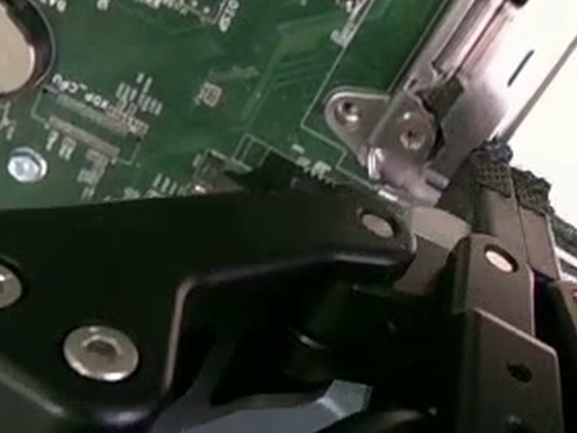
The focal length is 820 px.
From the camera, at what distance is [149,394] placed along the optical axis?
7.3 cm

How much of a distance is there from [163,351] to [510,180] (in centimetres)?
8.9

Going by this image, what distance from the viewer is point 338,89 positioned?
16.4 cm

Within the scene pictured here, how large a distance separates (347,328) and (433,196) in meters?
0.068

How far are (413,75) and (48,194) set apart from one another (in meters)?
0.085

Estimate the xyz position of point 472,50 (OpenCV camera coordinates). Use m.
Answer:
(0.034, -0.031, 0.150)

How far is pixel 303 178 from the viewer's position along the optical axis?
0.172 meters

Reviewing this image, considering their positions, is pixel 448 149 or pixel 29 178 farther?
pixel 29 178

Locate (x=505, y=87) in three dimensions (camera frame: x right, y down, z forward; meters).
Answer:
(0.041, -0.024, 0.151)

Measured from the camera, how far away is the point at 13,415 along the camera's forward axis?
7.1cm

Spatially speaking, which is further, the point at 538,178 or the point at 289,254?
the point at 538,178

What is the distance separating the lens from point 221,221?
0.328ft

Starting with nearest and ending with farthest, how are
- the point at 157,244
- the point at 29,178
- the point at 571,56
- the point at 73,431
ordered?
the point at 73,431, the point at 157,244, the point at 571,56, the point at 29,178

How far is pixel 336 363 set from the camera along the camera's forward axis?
108 mm

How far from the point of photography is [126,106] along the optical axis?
0.174 m

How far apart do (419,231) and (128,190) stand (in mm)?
81

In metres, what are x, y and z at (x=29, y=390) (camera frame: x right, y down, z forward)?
(-0.021, 0.014, 0.070)

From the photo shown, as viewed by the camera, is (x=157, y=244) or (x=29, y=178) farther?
(x=29, y=178)

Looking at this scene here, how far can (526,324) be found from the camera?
0.101 meters

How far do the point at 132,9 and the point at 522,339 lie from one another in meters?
0.104

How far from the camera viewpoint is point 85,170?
0.184 meters

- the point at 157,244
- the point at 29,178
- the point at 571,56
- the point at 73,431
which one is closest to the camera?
the point at 73,431
